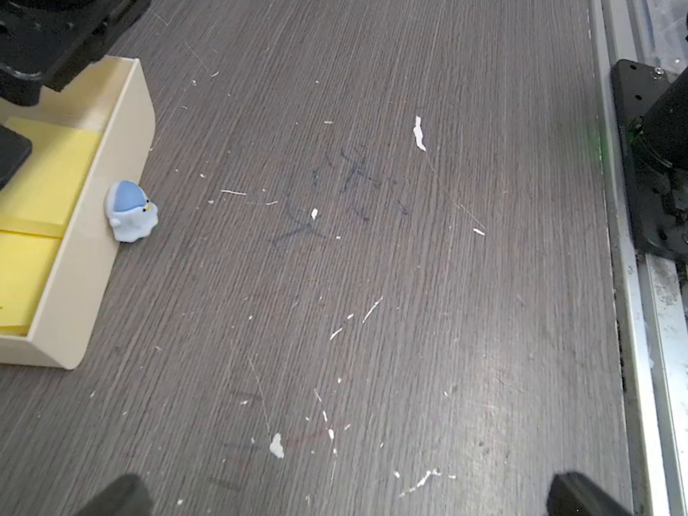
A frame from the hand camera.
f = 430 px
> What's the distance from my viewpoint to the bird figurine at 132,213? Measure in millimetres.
235 mm
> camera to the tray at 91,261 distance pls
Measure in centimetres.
22.1 cm
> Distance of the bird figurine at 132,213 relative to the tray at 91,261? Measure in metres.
0.032 m
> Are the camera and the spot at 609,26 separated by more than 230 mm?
Yes
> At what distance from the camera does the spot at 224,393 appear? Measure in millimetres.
226 mm
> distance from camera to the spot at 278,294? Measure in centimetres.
25.8 cm
